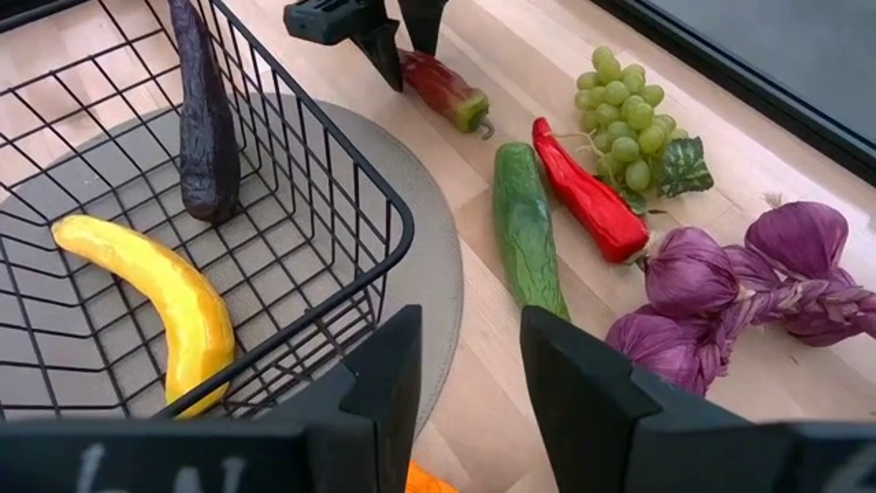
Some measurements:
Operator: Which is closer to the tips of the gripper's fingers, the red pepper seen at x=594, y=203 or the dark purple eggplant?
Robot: red pepper
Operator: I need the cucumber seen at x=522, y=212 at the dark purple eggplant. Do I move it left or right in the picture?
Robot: left
